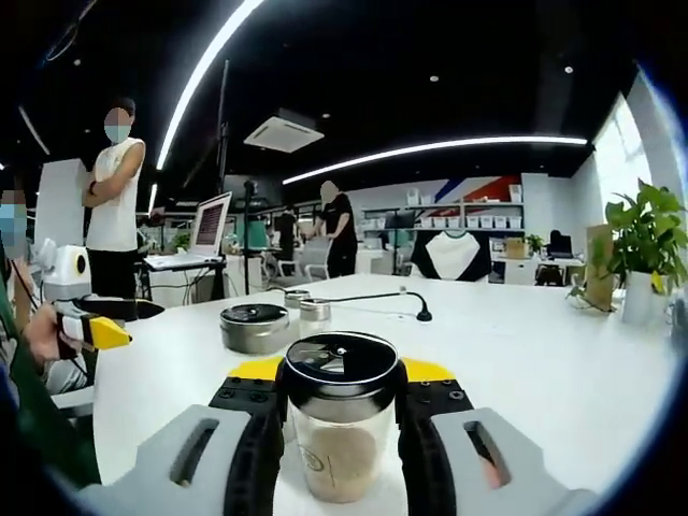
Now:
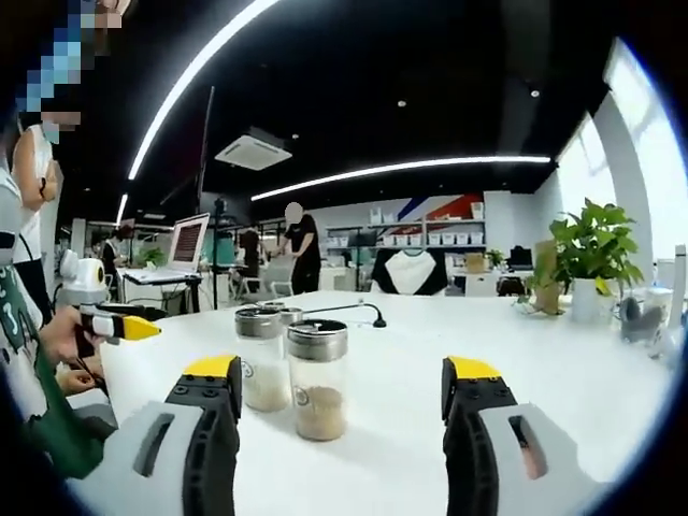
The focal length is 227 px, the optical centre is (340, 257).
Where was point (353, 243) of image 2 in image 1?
[390, 225]
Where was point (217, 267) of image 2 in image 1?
[249, 250]
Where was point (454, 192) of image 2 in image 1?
[491, 174]
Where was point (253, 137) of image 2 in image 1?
[282, 118]
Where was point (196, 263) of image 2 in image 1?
[217, 246]
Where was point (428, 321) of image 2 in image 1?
[478, 314]
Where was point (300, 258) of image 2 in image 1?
[336, 240]
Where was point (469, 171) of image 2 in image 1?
[506, 152]
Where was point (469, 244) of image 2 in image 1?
[507, 228]
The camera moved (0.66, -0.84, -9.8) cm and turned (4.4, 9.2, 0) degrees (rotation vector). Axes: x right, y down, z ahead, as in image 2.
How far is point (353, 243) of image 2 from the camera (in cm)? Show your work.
Match in image 1: (390, 225)
Lens distortion: small
With the camera's turn undone = (390, 225) rotated by (-4.4, -9.2, 0) degrees = (353, 243)
Disparity in x = 353 - 353 = 0 px, too small to triangulate
Estimated depth ≈ 430.7 cm
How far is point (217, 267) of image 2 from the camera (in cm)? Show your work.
Match in image 1: (249, 250)
Lens distortion: too large to triangulate
Estimated depth ≈ 181.6 cm
